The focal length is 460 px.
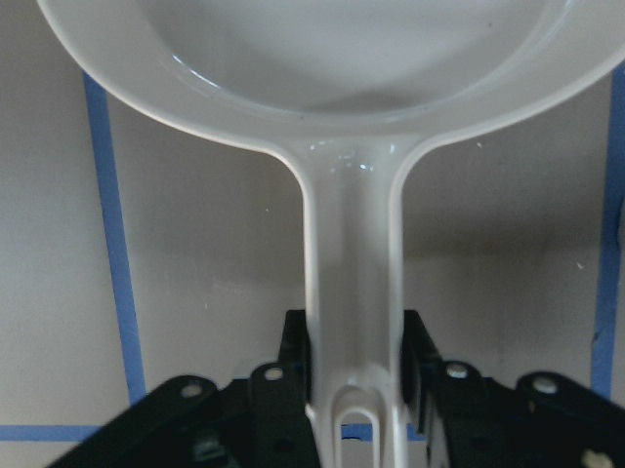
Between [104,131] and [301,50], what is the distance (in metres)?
0.10

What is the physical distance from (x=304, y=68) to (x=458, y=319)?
0.14 metres

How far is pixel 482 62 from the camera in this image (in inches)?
7.11

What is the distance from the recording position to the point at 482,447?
0.251 feet

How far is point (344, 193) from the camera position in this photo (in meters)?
0.15

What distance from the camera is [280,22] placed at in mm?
181

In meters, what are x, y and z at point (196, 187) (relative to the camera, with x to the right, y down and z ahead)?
(-0.059, -0.021, 0.218)

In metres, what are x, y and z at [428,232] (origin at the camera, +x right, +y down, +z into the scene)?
(0.051, 0.000, 0.217)

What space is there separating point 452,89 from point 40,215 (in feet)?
0.66

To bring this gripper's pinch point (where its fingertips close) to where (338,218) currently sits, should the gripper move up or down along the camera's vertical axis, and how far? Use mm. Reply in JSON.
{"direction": "up", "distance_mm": 43}

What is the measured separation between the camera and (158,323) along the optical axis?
0.758 feet

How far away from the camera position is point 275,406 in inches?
3.69

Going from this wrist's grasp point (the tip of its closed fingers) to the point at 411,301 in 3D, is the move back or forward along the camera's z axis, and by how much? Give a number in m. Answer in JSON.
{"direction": "forward", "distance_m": 0.065}

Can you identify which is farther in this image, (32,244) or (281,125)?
(32,244)

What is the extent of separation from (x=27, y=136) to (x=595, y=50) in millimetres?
237

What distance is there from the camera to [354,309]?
0.14 metres

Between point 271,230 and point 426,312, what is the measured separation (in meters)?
0.09

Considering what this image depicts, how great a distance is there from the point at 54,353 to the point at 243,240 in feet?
0.39

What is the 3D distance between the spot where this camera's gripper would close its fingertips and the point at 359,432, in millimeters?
102

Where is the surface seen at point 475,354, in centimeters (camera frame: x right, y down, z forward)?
(7.7, 6.1, 22.7)

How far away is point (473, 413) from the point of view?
8.8 centimetres

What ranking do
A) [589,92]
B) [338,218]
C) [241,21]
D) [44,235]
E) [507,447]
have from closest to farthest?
[507,447] < [338,218] < [241,21] < [589,92] < [44,235]

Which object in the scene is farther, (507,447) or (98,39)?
(98,39)

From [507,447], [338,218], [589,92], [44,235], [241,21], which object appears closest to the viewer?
[507,447]

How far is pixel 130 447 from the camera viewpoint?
8.5 centimetres

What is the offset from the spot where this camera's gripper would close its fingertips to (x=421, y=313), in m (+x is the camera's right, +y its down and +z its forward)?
(0.038, 0.002, 0.065)
